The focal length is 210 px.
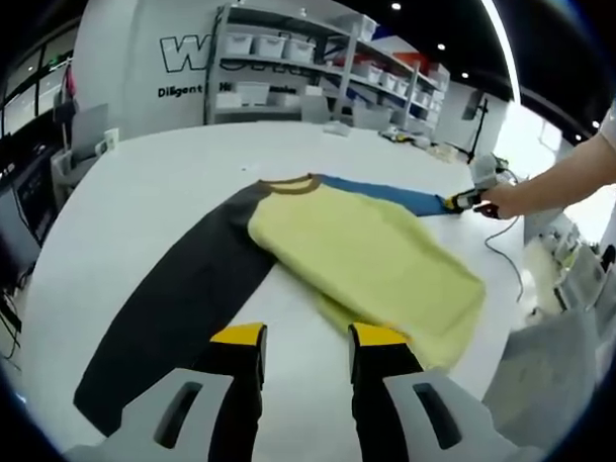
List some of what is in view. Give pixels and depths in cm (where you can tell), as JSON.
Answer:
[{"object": "brown collar", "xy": [291, 184], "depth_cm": 42.7}, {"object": "dark grey sleeve", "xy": [177, 305], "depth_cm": 18.2}, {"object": "cable", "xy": [502, 254]}, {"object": "white table", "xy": [162, 189], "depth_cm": 35.1}]

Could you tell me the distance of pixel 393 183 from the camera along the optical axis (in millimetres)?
557

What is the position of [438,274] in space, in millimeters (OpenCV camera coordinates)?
(200, 67, 281)

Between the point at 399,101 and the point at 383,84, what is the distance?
1.059 meters

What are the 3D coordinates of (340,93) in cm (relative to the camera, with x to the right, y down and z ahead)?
(39.0, -165.2, 218.3)

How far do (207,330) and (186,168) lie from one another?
16.08 inches

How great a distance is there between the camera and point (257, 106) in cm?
189.0

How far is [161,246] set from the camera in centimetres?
24.2

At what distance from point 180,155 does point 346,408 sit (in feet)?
2.141

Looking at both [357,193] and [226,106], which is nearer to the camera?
[357,193]

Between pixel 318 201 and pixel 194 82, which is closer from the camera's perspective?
pixel 318 201

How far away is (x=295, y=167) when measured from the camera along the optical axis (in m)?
0.519

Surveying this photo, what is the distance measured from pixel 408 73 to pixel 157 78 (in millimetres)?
3880

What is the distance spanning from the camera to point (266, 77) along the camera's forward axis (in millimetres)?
2154

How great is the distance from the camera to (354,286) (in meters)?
0.234

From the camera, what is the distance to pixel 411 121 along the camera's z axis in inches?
126.54

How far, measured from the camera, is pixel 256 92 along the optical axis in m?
1.903

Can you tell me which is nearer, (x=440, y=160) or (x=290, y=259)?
(x=290, y=259)
